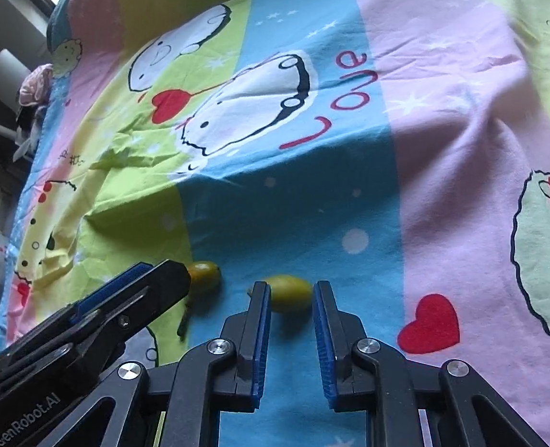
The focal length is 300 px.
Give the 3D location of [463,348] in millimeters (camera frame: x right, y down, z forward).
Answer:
(70, 48, 88)

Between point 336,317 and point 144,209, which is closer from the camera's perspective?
point 336,317

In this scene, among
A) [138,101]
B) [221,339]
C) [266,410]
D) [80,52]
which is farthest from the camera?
[80,52]

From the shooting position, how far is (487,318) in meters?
0.09

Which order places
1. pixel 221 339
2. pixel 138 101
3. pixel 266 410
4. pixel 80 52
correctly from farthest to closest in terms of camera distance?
pixel 80 52, pixel 138 101, pixel 266 410, pixel 221 339

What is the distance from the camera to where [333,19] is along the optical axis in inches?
7.76

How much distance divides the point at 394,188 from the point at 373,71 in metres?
0.09

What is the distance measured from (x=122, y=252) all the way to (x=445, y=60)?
0.829 feet

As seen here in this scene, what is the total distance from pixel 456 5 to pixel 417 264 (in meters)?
0.22

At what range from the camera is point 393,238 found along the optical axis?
0.13 m

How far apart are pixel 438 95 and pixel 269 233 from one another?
4.40 inches

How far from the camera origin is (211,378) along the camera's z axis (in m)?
0.07

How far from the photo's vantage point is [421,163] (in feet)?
0.39

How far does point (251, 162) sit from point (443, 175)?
0.09 meters

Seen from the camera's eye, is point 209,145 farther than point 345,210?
Yes

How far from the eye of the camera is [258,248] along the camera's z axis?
156 millimetres

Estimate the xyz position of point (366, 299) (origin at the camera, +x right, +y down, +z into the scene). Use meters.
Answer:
(0.041, 0.034, 0.125)

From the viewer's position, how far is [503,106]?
0.328 ft

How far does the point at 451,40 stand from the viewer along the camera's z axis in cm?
14.9

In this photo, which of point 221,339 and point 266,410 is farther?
point 266,410

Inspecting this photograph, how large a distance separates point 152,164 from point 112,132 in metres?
0.14

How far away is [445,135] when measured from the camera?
0.368 ft

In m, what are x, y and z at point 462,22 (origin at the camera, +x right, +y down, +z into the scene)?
(0.140, -0.151, 0.151)
